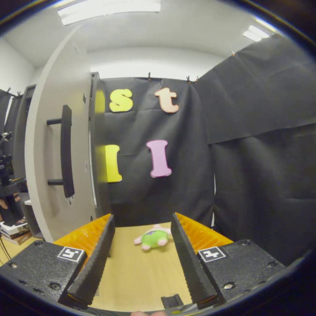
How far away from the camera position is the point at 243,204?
0.769 m

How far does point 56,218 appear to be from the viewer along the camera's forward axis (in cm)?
15.1

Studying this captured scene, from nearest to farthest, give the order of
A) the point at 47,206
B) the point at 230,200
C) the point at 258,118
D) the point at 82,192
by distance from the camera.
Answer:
the point at 47,206
the point at 82,192
the point at 258,118
the point at 230,200

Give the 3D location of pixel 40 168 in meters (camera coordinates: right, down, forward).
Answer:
(-0.149, 0.015, 0.133)

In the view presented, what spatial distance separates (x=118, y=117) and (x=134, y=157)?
375 mm

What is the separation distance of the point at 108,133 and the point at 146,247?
0.891 m

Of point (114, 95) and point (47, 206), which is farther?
point (114, 95)

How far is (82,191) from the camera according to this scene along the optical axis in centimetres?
33.8

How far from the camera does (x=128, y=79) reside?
1055 mm

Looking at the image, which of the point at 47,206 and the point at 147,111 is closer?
the point at 47,206

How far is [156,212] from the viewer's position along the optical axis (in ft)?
3.308

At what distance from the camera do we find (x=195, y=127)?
1086 mm

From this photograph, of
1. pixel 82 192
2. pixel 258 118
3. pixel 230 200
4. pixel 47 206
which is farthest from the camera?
pixel 230 200

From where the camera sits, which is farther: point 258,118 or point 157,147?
point 157,147

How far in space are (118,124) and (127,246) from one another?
952mm

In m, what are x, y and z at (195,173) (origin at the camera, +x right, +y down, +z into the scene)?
(0.294, 0.131, 1.061)

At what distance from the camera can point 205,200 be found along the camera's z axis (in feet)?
3.486

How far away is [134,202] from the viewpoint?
0.978 meters

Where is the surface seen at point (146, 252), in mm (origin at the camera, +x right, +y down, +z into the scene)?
(-43, 578, 598)

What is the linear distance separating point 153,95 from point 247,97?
29.49 inches

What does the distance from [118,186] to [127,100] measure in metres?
0.770

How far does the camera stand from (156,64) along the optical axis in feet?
3.717

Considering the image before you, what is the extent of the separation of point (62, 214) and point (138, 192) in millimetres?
836
